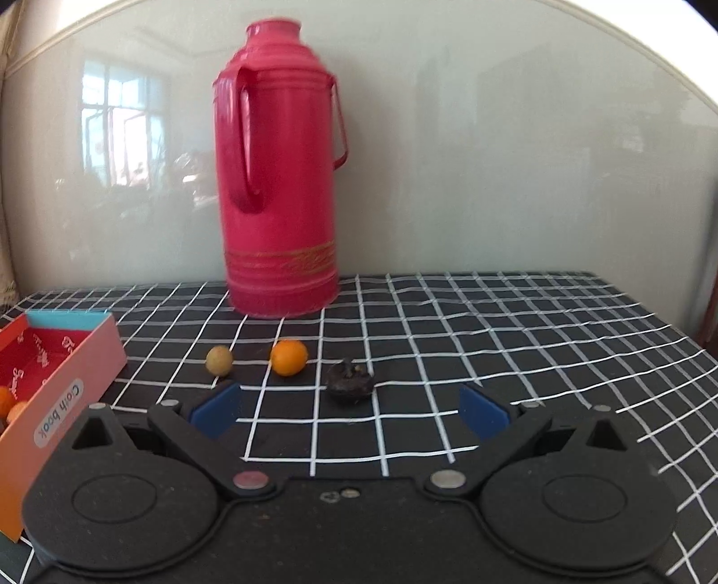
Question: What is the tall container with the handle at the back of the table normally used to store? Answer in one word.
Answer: Water

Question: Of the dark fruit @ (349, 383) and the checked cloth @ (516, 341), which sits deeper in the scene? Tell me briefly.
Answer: The checked cloth is the more distant one.

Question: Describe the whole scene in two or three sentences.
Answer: A black gripper reaches over a table covered with a black cloth that has a white grid pattern. A tall reddish-pink flask stands near a pale, shiny wall, with a tan round item, an orange one and a dark one in front of it. Part of a colourful open box holding orange items is on the left.

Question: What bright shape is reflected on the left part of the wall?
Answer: A window

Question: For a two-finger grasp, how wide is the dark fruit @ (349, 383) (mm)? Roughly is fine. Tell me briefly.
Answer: Probably around 37 mm.

